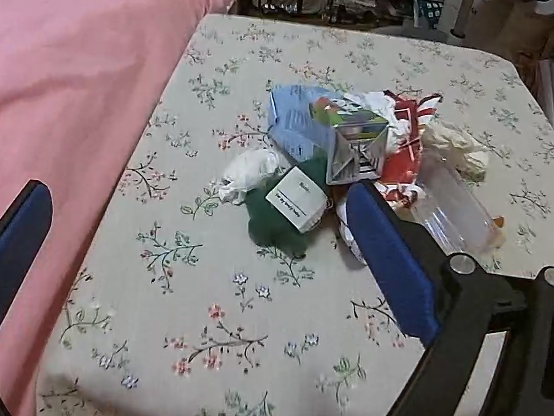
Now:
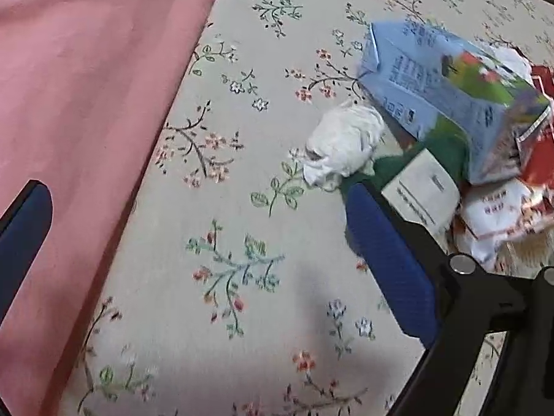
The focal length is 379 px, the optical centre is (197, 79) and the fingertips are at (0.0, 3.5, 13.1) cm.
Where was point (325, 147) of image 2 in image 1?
[232, 175]
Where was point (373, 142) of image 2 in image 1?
[270, 171]
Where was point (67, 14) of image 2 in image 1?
[58, 96]
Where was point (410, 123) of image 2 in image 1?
[300, 156]
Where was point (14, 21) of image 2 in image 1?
[21, 99]
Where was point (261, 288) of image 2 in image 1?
[185, 263]
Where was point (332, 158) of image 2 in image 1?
[235, 181]
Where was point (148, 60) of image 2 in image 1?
[115, 127]
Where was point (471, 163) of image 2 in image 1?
[327, 172]
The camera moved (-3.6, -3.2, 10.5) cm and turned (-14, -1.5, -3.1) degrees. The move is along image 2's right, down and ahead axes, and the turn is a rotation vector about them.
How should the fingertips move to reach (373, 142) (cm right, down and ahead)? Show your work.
In image 1: (270, 171)
Lens distortion: too large to triangulate
Estimated depth ≈ 19.6 cm
Right of the camera ≈ 10.0 cm
Down from the camera ≈ 3.6 cm
Offset = (right, down, depth) − fingertips = (10.0, 3.6, 19.6) − (0.0, 3.5, 13.1) = (10.0, 0.1, 6.5) cm
Is that point where the fingertips would close? no
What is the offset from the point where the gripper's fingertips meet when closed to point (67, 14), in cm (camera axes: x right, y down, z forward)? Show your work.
In image 1: (58, 96)
Lens distortion: too large to triangulate
Estimated depth ≈ 20.4 cm
Right of the camera ≈ -7.3 cm
Down from the camera ≈ -3.7 cm
Offset = (right, down, depth) − fingertips = (-7.3, -3.7, 20.4) − (0.0, 3.5, 13.1) = (-7.3, -7.2, 7.3) cm
Is that point where the fingertips would close? no
